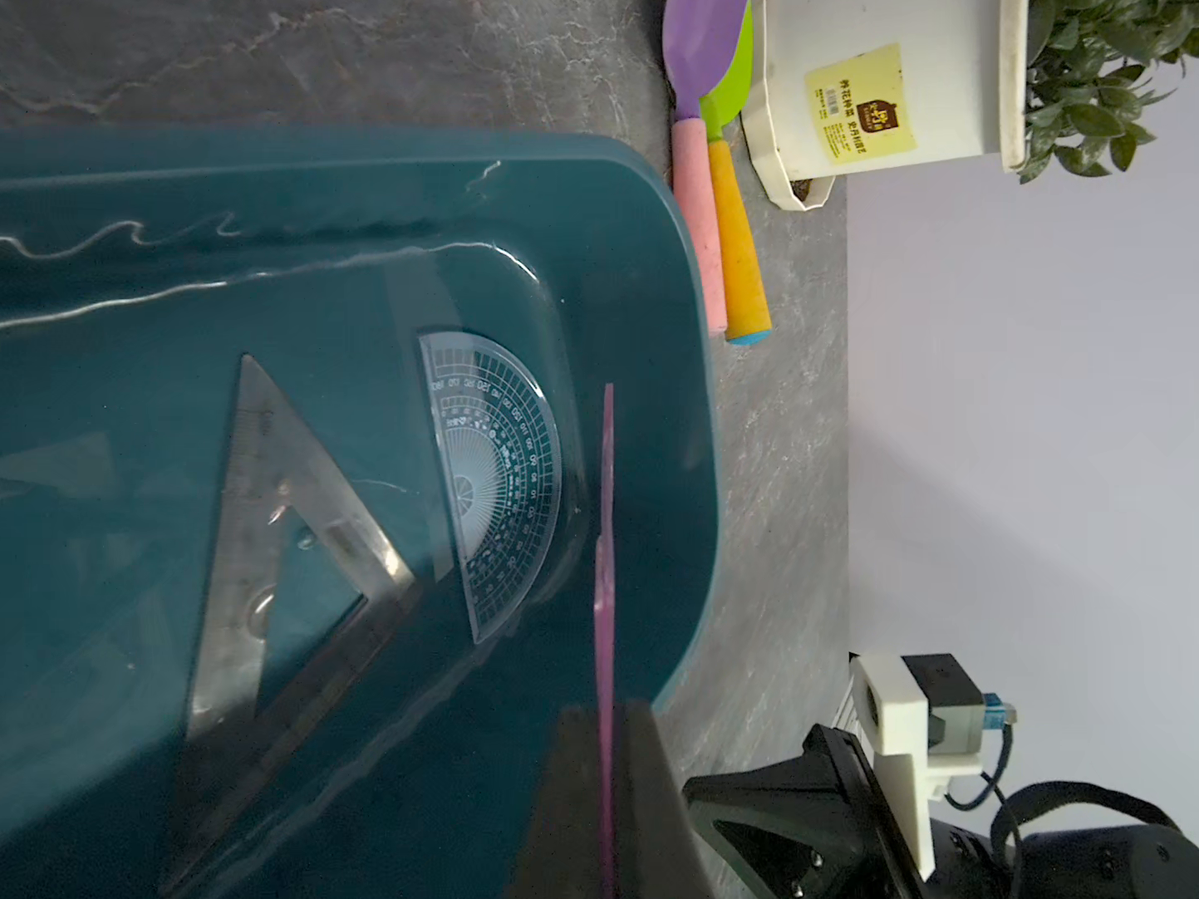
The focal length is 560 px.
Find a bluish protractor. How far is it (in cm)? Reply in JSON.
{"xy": [501, 478], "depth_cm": 20.4}
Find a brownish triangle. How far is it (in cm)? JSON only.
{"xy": [270, 533], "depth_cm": 14.3}
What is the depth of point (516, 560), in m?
0.21
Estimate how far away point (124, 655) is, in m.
0.12
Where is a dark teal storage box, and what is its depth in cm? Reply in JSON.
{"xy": [693, 445], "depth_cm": 20.5}
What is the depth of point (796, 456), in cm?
46.9
